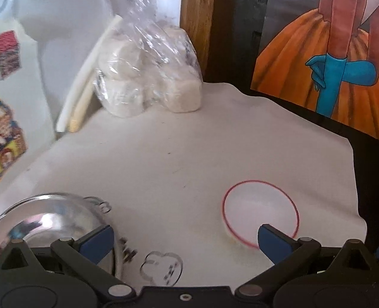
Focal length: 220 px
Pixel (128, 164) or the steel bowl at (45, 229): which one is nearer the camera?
The steel bowl at (45, 229)
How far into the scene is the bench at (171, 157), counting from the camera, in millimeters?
331 mm
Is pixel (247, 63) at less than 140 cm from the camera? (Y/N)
Y
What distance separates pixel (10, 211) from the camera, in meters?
0.190 m
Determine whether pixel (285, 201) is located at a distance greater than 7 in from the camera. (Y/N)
Y
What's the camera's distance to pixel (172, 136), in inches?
14.6 in
